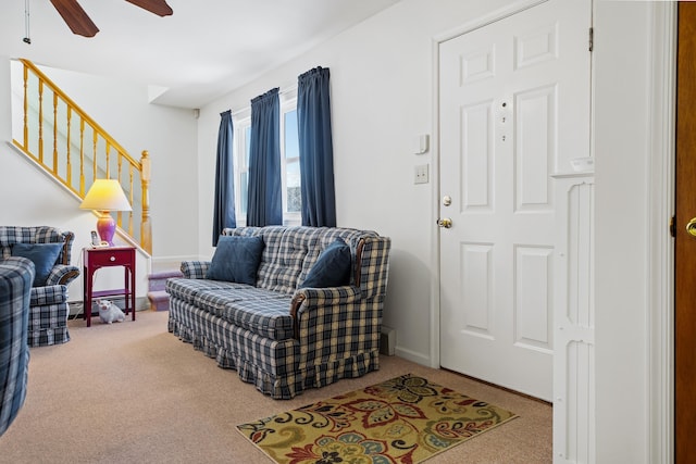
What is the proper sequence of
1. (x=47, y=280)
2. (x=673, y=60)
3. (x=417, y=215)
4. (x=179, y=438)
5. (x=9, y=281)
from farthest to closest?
(x=47, y=280) > (x=417, y=215) > (x=179, y=438) > (x=673, y=60) > (x=9, y=281)

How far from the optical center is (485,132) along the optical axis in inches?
103

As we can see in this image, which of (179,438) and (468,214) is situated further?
(468,214)

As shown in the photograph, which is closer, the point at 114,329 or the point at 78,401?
the point at 78,401

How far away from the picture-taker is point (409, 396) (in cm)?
243

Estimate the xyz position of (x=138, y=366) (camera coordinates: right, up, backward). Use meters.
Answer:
(-1.35, -0.87, -2.98)

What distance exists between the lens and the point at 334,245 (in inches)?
114

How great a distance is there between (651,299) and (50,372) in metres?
3.21

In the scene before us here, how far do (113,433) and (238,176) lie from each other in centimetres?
356

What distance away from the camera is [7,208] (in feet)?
13.9

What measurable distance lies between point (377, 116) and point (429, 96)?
49 cm

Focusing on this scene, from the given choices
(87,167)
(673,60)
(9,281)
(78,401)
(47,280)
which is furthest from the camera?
(87,167)

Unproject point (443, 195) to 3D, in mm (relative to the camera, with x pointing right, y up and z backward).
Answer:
(589, 229, -2855)

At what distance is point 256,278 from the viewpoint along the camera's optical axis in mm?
3732

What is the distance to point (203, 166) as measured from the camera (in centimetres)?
592

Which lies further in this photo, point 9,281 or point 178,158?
point 178,158

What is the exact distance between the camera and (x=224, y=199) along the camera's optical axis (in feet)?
16.8

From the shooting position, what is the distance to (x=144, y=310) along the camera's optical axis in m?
4.89

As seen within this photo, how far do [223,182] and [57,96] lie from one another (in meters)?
1.80

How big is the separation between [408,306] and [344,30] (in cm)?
215

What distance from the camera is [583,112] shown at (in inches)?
85.7

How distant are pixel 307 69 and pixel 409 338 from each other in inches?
95.4

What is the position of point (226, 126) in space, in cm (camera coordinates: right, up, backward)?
(-135, 117, -512)
